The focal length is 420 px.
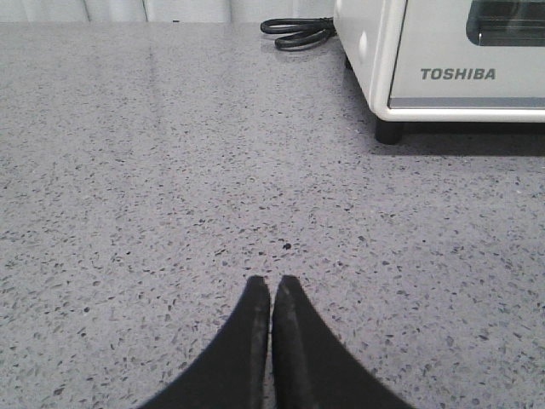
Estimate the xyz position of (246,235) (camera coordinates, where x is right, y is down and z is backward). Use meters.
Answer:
(-0.013, 0.023, -0.202)

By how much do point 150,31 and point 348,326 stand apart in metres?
0.452

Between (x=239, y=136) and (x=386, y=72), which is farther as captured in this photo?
(x=239, y=136)

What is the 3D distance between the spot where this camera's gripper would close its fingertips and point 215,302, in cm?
6.0

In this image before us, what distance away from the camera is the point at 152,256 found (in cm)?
19.2

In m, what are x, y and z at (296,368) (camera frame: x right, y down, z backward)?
(0.004, 0.031, -0.071)

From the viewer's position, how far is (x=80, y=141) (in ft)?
0.919

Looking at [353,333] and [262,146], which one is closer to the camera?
[353,333]

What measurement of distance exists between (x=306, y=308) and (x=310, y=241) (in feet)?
0.347

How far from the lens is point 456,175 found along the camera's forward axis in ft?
0.794

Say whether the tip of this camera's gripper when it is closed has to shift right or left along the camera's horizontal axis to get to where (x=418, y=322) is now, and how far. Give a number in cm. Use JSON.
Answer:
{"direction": "right", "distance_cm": 5.6}

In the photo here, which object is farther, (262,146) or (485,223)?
(262,146)

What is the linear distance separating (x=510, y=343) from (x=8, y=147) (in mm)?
295

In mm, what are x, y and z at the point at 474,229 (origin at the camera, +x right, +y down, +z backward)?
(97, 20, -204)

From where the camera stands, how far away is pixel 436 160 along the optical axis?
0.256 m

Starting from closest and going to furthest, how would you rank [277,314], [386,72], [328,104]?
[277,314] < [386,72] < [328,104]

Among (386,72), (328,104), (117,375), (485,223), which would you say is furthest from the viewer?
(328,104)

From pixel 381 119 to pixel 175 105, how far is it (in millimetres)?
165

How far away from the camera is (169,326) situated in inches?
6.34

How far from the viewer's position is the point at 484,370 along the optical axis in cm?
14.5

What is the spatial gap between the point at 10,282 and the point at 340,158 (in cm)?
18.3

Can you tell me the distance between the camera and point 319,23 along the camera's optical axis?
48.3cm

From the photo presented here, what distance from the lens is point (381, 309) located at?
0.166 metres

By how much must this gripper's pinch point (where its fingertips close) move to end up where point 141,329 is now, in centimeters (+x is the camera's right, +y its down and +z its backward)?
(-4.9, 2.1, -4.4)

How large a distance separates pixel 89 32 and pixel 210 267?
1.387 feet

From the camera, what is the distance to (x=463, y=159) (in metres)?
0.256

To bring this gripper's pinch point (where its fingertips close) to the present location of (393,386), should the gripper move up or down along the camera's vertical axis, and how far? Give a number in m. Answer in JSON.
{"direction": "down", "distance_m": 0.033}
